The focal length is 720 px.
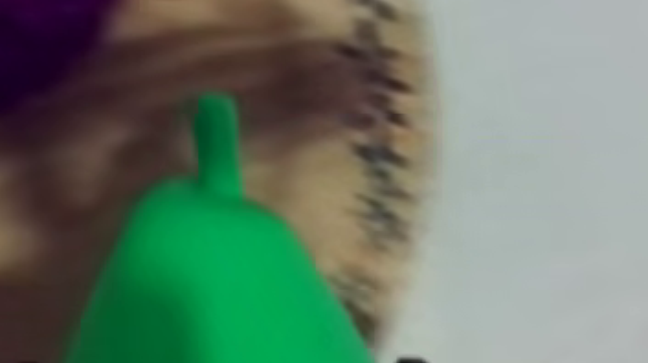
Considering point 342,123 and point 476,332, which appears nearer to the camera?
point 342,123

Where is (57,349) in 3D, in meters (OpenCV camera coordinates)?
(-0.076, 0.048, 0.190)

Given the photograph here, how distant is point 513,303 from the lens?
26.5 centimetres

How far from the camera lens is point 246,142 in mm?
214

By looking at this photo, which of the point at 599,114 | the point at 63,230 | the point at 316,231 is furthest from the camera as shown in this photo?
the point at 599,114

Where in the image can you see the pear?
(217, 338)

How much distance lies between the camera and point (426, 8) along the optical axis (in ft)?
0.821

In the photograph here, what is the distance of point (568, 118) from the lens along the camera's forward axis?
0.917 ft

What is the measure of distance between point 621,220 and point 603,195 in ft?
0.055

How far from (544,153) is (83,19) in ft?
0.610

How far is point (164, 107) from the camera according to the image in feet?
0.677

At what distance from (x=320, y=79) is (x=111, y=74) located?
0.211ft

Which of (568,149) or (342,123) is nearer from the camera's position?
(342,123)

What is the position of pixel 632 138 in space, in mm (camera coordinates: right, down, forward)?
(138, -20, 297)

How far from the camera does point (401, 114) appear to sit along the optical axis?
0.229 meters

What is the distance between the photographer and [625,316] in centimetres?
29.4

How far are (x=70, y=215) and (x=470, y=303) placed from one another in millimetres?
145

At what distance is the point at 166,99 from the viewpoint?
0.207m
